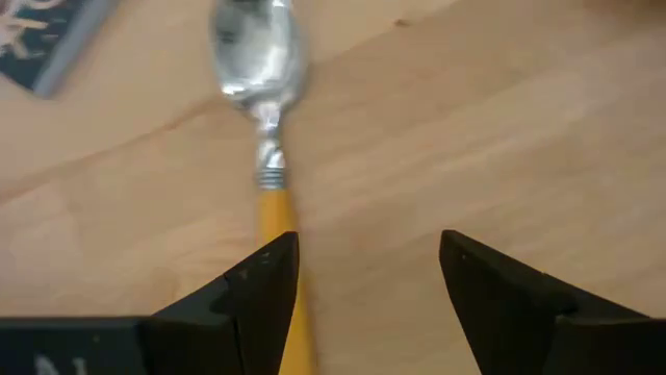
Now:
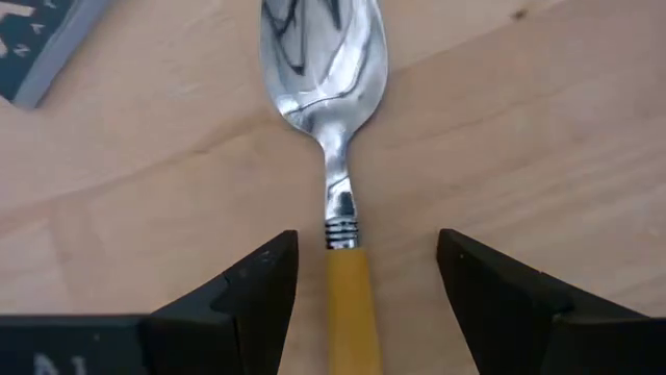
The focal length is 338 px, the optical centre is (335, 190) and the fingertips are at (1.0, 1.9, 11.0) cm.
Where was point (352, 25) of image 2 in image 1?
[278, 32]
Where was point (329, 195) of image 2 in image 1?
[262, 153]
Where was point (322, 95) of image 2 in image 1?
[257, 82]
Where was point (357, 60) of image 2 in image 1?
[283, 57]
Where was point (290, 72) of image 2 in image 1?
[235, 63]
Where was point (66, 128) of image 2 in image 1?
[71, 112]
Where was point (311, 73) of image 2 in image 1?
[250, 64]
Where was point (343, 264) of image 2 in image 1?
[271, 199]
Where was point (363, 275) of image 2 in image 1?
[287, 207]
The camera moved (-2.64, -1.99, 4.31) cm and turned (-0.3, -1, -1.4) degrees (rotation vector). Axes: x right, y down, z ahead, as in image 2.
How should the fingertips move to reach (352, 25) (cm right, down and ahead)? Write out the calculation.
In image 1: (278, 32)
Lens distortion: small
With the camera's turn undone = (278, 32) rotated by (0.3, 1, 1.4) degrees = (288, 29)
Parallax in x = 288 - 352 = -64 px
Pixels from centre = 288 - 335 = -47 px
Depth = (focal length × move right - pixels from centre × move ahead) / parallax = (338 × (-2.64) - (-47) × 4.31) / (-64) = (-892.32 - (-202.57)) / (-64) = -689.75 / (-64) = 10.8 cm
Right of the camera = (x - centre x) × depth / focal length = (352 - 335) × 10.8 / 338 = 0.5 cm
Down from the camera = (y - centre y) × depth / focal length = (25 - 190) × 10.8 / 338 = -5.3 cm
Offset = (right, down, depth) - fingertips = (0.5, -5.3, 10.8) - (1.0, 1.9, 11.0) = (-0.5, -7.2, -0.2) cm
Would the fingertips close on that exact spot? no
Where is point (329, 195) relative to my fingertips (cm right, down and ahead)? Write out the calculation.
In image 1: (262, 153)
Lens distortion: small
With the camera's turn undone = (262, 153) rotated by (0.3, 1, 1.4) degrees = (269, 150)
Parallax in x = 269 - 329 = -60 px
Pixels from centre = 269 - 335 = -66 px
Depth = (focal length × move right - pixels from centre × move ahead) / parallax = (338 × (-2.64) - (-66) × 4.31) / (-60) = (-892.32 - (-284.46)) / (-60) = -607.86 / (-60) = 10.1 cm
Right of the camera = (x - centre x) × depth / focal length = (329 - 335) × 10.1 / 338 = -0.2 cm
Down from the camera = (y - centre y) × depth / focal length = (195 - 190) × 10.1 / 338 = 0.1 cm
Offset = (right, down, depth) - fingertips = (-0.2, 0.1, 10.1) - (1.0, 1.9, 11.0) = (-1.2, -1.8, -0.9) cm
Would the fingertips close on that exact spot? no
